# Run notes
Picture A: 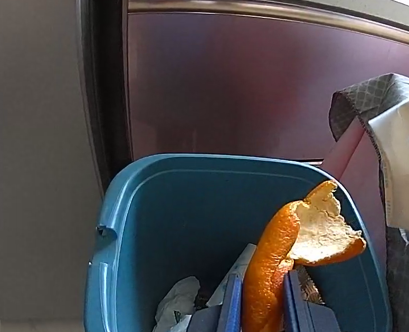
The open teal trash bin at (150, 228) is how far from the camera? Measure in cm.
28.9 cm.
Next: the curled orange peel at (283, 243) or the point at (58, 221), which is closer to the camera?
The curled orange peel at (283, 243).
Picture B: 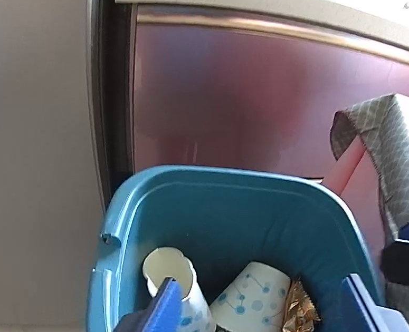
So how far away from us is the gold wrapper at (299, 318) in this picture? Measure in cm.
26.4 cm.
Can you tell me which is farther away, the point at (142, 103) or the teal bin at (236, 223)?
The point at (142, 103).
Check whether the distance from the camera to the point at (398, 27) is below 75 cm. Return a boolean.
True
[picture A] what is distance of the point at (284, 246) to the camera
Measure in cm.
12.2 cm.
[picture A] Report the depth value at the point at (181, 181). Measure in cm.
28.1 cm.
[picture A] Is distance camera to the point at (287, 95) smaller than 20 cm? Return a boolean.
False
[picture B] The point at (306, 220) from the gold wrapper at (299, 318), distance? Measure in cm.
9.3 cm.
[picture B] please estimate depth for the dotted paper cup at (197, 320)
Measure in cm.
25.0 cm.
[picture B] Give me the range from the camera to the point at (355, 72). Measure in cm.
50.6 cm.
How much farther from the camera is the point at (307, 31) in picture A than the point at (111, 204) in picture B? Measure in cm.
22.3 cm.
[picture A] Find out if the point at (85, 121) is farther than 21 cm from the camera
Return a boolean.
True
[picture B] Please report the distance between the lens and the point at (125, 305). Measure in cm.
21.2 cm.
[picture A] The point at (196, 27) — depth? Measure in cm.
44.0 cm.
